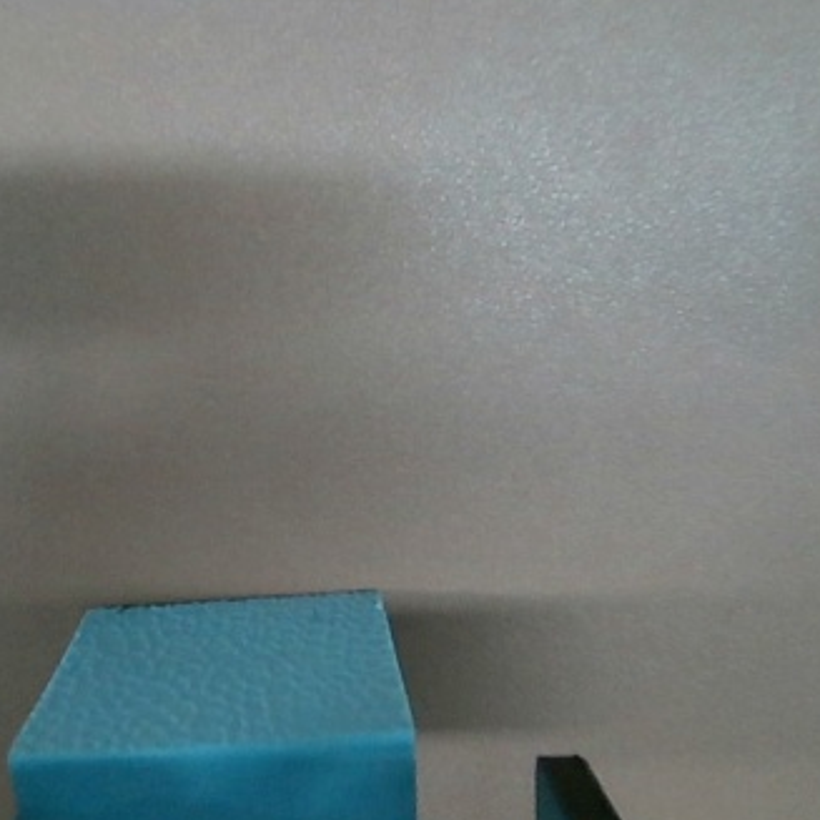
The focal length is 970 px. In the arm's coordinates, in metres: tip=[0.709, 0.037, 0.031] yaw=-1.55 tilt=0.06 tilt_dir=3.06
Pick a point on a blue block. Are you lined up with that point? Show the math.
Blue block: pixel (214, 758)
Where the gripper would land: (253, 770)
Offset right in the picture ~ -0.004 m
Offset up in the picture ~ 0.016 m
Picture right, in the arm's axes = (cos(yaw), sin(yaw)) = (cos(-1.55), sin(-1.55)) = (0.021, -1.000)
Picture up, in the arm's axes = (-sin(yaw), cos(yaw)) = (1.000, 0.021)
Move = offset right * picture right + offset up * picture up = -0.004 * (0.021, -1.000) + 0.016 * (1.000, 0.021) = (0.016, 0.004) m
New position = tip + move = (0.709, 0.037) + (0.016, 0.004) = (0.725, 0.041) m
Distance to move = sqrt(0.016**2 + 0.004**2) = 0.016 m
Lined up (within 0.02 m)? 0.016 < 0.02, so yes
